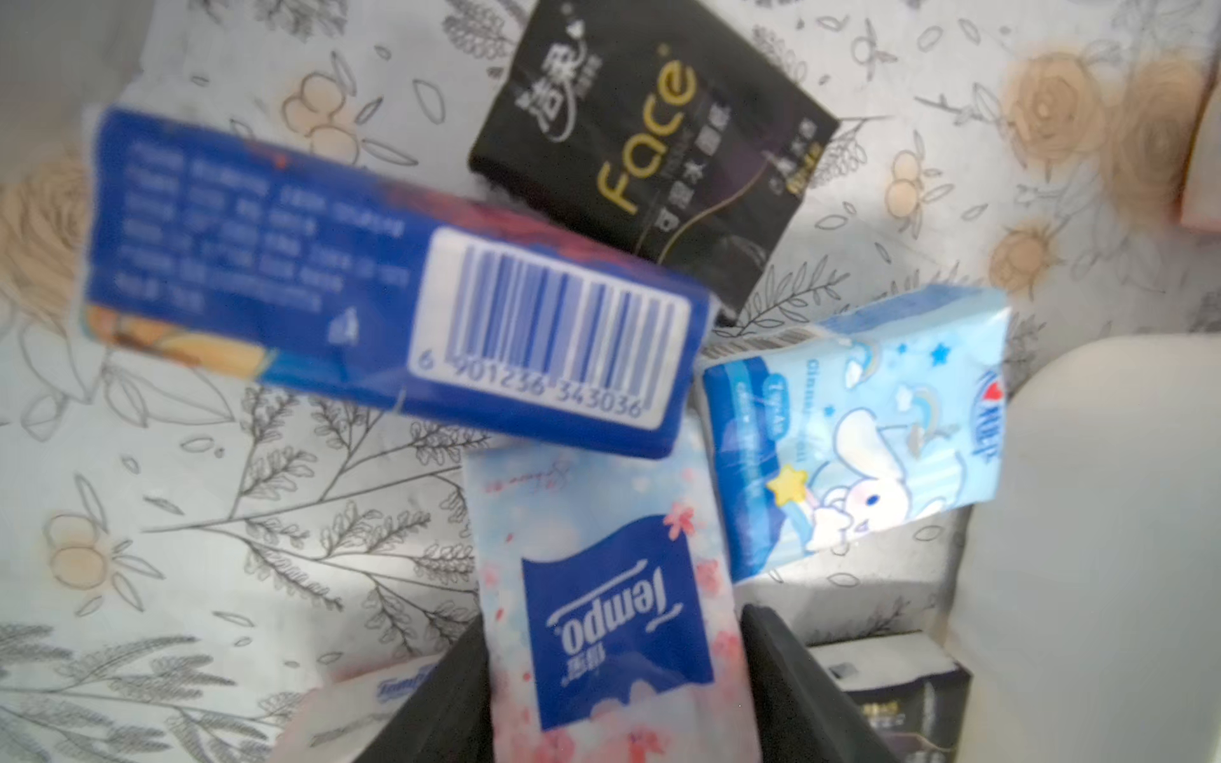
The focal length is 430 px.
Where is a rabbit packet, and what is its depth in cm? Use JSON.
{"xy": [854, 419], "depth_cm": 9.2}
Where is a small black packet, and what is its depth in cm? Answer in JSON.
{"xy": [650, 133], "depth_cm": 8.0}
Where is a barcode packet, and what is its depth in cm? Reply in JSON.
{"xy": [282, 268], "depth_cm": 5.1}
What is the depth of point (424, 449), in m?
0.107
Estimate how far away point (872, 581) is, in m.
0.138
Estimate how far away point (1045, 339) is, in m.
0.134
